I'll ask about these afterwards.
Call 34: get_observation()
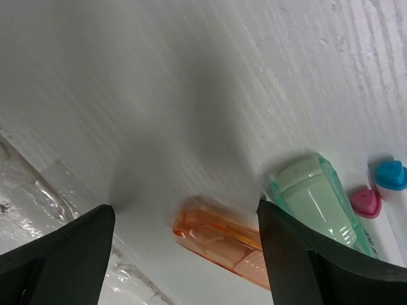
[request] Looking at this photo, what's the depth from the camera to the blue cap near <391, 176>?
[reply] The depth is 5.2 inches.
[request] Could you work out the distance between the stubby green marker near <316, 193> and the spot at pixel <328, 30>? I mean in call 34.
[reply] Roughly 2.5 inches in a straight line.
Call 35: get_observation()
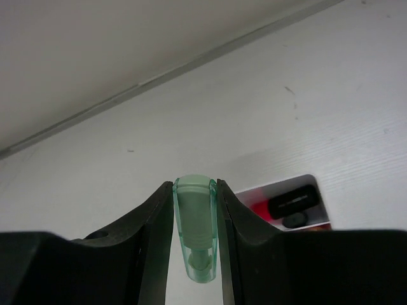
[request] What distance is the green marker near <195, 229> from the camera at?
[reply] It's about 6.0 inches away.
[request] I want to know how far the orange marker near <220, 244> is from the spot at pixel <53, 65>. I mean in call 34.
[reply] My estimate is 4.0 inches.
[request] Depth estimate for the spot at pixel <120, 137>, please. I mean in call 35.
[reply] About 20.6 inches.
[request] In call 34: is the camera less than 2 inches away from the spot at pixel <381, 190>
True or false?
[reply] false
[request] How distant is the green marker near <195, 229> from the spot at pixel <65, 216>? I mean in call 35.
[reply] Close to 19.1 inches.
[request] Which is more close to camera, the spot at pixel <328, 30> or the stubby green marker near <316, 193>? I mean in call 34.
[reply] The spot at pixel <328, 30>, by the look of it.
